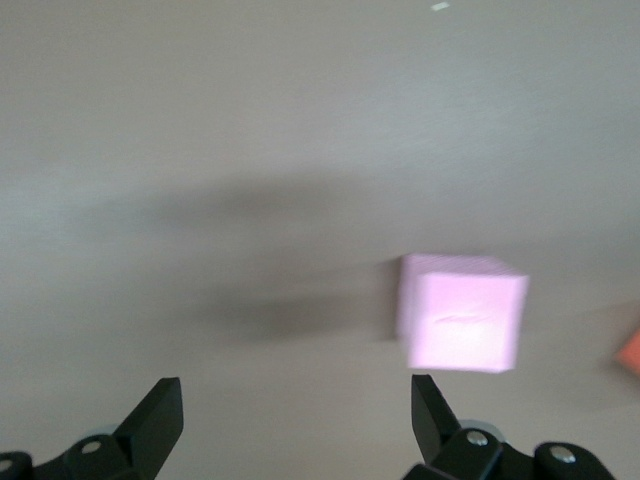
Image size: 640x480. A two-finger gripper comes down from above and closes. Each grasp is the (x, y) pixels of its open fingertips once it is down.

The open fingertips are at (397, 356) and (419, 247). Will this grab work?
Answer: Yes

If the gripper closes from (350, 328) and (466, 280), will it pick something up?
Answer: No

